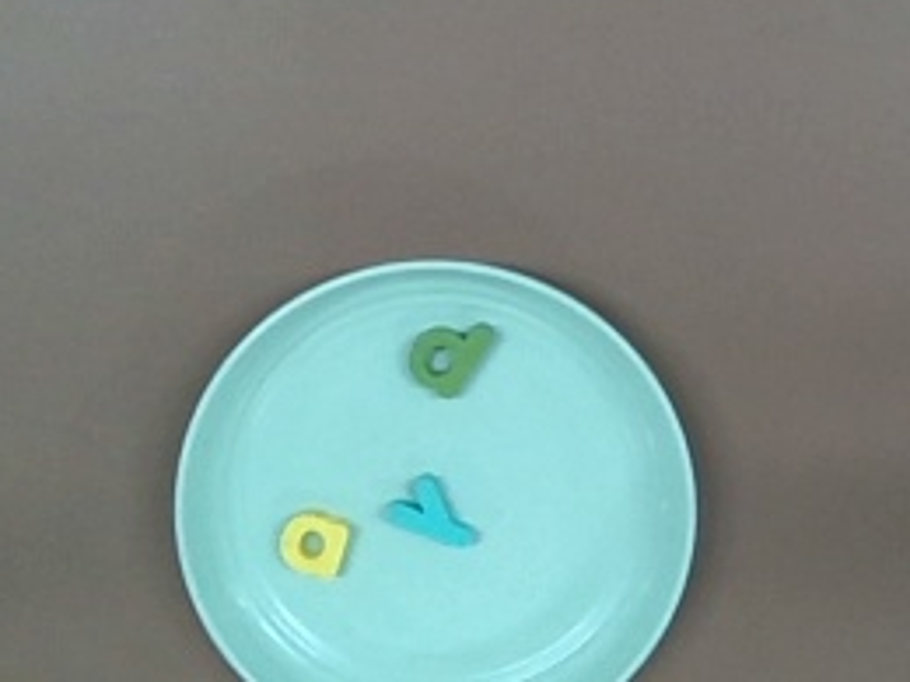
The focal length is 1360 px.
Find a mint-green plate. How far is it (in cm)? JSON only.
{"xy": [446, 652], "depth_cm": 54.6}
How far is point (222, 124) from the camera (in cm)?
52.1
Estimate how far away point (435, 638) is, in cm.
54.5
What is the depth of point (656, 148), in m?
0.524
